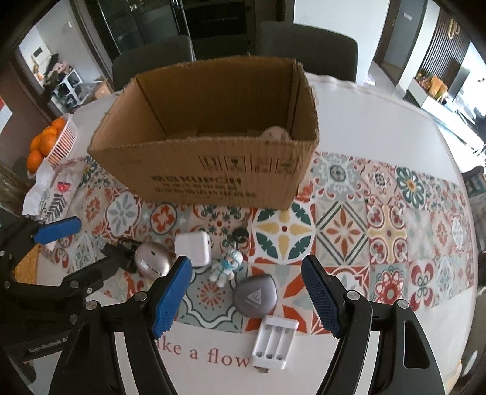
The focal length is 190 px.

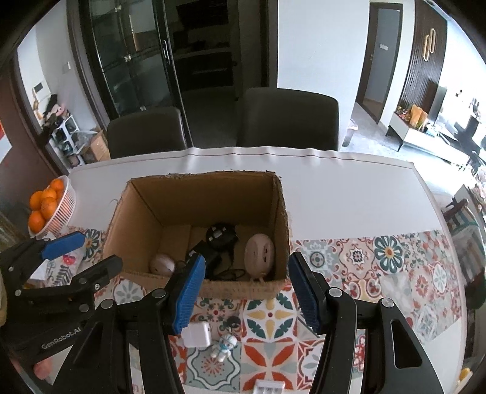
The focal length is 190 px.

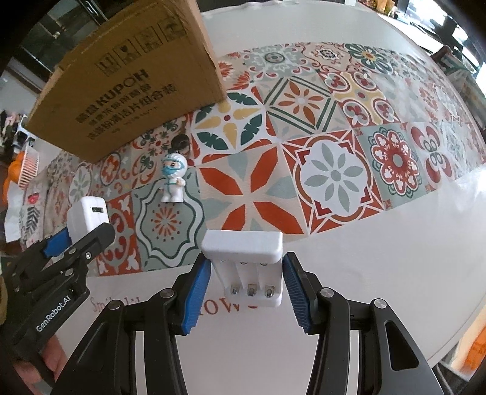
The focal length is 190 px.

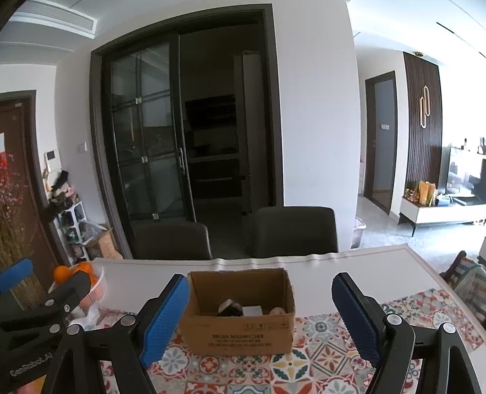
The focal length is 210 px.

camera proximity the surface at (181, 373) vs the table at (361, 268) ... the surface at (181, 373)
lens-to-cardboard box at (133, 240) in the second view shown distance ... 10.5 in
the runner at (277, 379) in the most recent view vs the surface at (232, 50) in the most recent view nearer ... the runner at (277, 379) in the most recent view
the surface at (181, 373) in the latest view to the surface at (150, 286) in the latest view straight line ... 14.7 in
